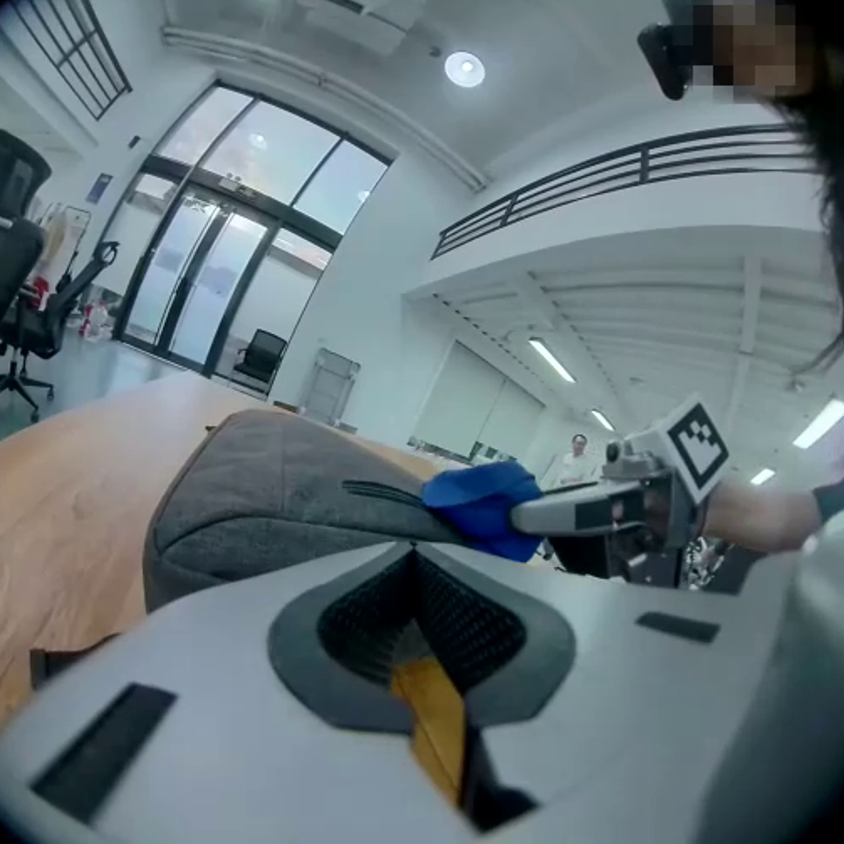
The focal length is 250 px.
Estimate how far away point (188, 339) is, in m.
2.939
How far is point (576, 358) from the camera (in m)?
3.279
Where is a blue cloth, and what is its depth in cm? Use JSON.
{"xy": [470, 499], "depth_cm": 19.4}
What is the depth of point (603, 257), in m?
1.338
